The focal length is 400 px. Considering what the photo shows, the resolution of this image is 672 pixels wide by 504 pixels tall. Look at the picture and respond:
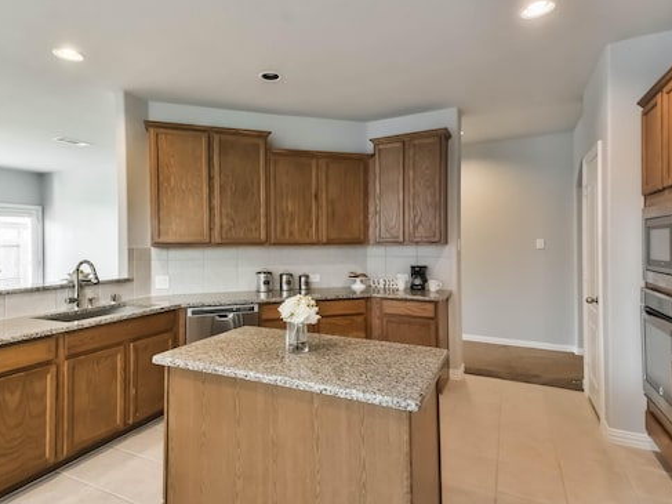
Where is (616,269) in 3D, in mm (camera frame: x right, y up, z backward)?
(1854, -117, -2850)

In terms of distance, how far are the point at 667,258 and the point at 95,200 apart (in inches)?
287

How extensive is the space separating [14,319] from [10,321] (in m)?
0.05

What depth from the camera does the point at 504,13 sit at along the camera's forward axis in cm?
237

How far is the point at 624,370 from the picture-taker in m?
2.87

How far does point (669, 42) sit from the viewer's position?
8.96ft

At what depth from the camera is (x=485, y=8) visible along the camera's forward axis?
2322mm

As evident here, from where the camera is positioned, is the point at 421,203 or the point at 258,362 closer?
the point at 258,362

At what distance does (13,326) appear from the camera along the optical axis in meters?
2.25

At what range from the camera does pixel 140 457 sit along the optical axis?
2.51 m

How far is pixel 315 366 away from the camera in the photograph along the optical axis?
1558mm

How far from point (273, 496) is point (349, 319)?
89.8 inches

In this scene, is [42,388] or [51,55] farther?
[51,55]

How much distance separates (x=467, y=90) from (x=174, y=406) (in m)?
3.37

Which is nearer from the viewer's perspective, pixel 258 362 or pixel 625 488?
pixel 258 362

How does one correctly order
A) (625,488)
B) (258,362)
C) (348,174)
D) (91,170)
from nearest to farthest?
(258,362) → (625,488) → (348,174) → (91,170)

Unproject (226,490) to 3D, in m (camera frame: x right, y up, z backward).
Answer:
(-0.44, -0.95, -1.57)

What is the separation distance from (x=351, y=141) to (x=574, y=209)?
2.80 m

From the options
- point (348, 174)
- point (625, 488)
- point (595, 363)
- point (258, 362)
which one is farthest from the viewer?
point (348, 174)

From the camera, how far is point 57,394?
7.42 ft

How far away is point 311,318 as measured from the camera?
1.70 meters

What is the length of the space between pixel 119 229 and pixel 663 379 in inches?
157

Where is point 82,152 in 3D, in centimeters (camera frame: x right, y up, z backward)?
(-372, 146, -549)
